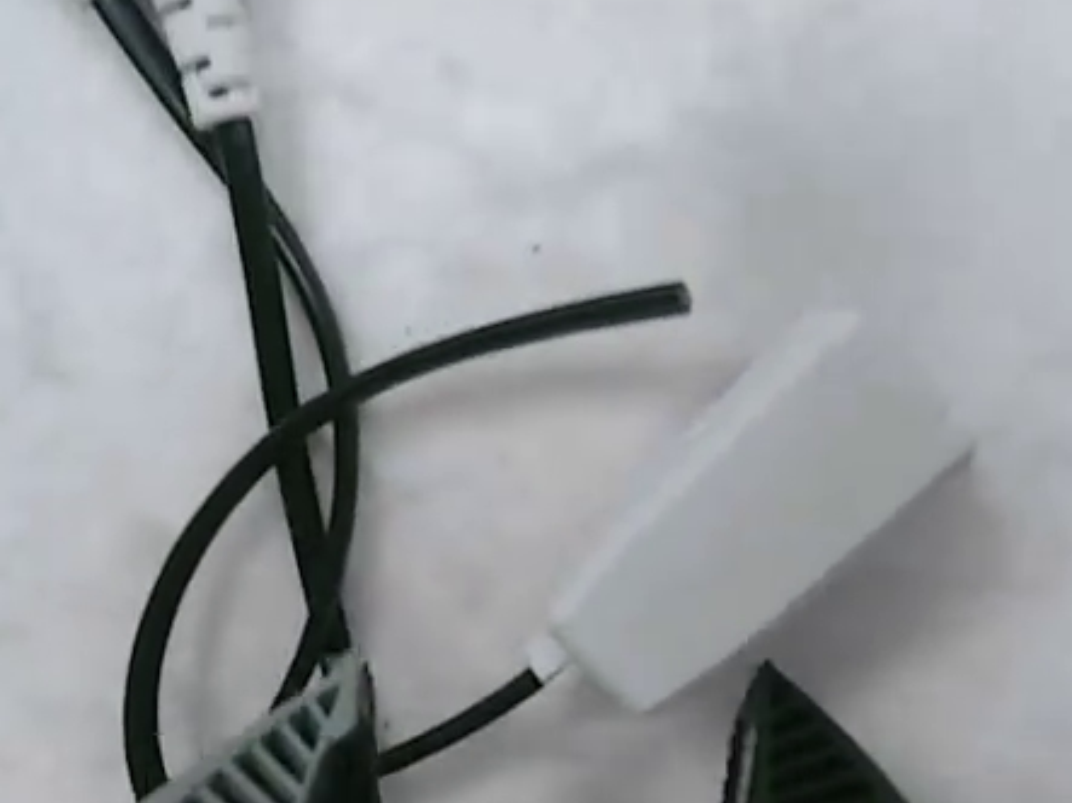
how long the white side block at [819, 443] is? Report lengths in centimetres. 4.8 cm
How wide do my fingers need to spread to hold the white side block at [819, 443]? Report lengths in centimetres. 2.2 cm
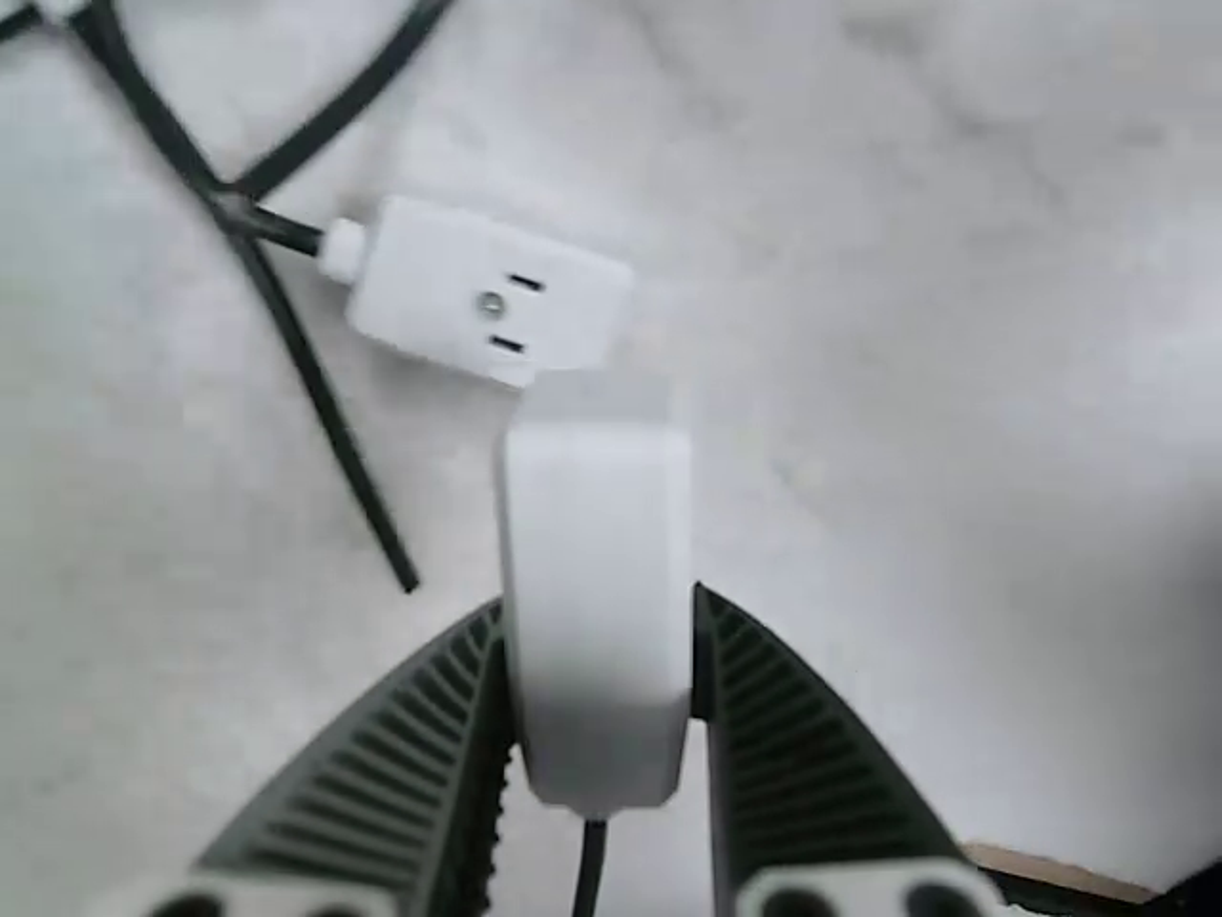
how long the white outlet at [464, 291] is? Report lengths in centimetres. 4.7 cm
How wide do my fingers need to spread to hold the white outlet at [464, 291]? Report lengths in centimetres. 2.7 cm
